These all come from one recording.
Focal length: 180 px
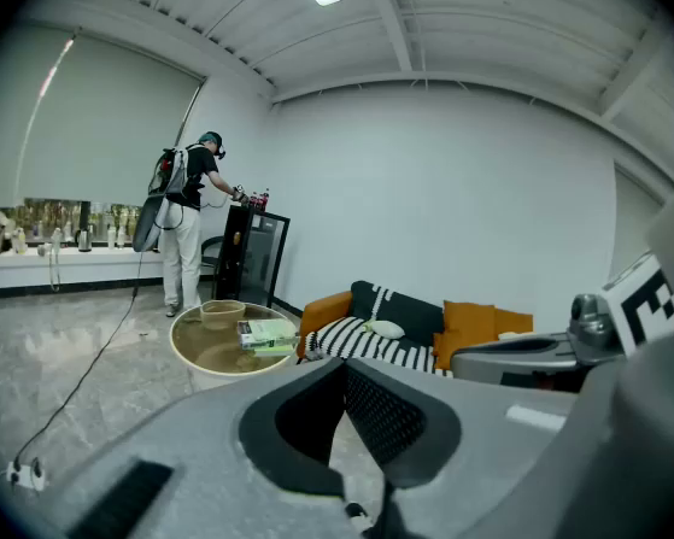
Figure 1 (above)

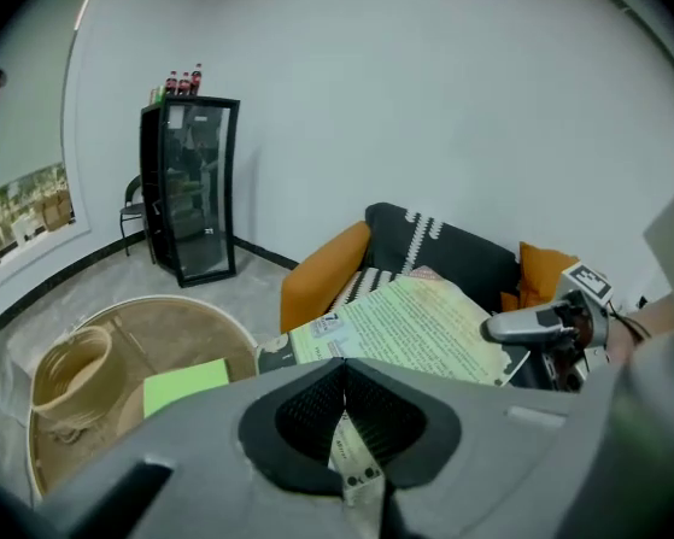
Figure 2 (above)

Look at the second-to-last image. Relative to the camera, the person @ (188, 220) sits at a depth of 1.22 m.
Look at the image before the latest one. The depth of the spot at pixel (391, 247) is 1.49 m.
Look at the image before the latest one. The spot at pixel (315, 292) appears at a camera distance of 1.88 m.
